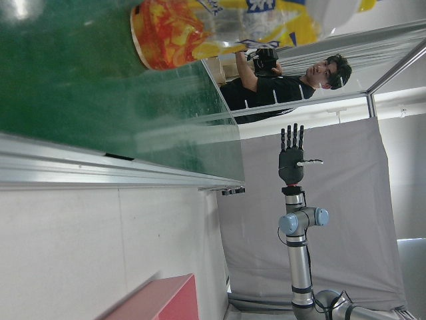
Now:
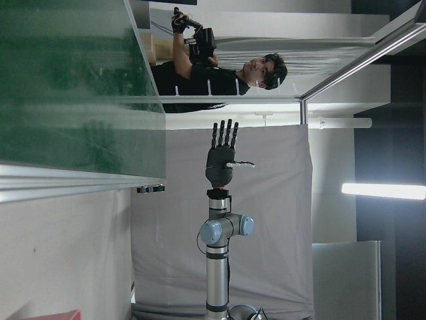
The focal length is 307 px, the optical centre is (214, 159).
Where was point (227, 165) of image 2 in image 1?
[297, 164]
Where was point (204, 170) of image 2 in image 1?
[277, 171]
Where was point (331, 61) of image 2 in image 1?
[402, 47]
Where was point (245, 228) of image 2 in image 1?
[321, 219]
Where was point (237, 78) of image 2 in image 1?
[300, 84]
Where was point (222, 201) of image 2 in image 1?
[297, 197]
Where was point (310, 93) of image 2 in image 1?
[375, 86]
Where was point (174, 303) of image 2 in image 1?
[265, 292]
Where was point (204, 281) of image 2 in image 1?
[290, 272]
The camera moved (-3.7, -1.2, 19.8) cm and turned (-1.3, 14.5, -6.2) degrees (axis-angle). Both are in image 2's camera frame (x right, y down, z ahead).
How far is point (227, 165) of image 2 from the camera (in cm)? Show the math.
In image 1: (297, 164)
Lens distortion: small
Without the rotation = (297, 164) rotated by (1.3, -14.5, 6.2) degrees = (217, 161)
Shift in x = 217 − 227 = -10 px
Pixels from centre = 217 − 214 = 3 px
Depth = (focal length × move right − pixels from centre × move ahead) ÷ shift = (307 × (-3.7) − 3 × 19.8) ÷ (-10) = (-1135.9 − 59.4) ÷ (-10) = -1195.3 ÷ (-10) = 119.5 cm
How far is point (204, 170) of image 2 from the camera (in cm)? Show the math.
In image 1: (277, 171)
Lens distortion: small
Without the rotation = (277, 171) rotated by (1.3, -14.5, 6.2) degrees = (197, 166)
Shift in x = 197 − 204 = -7 px, too small to triangulate
Depth by eye ≈ 161.1 cm
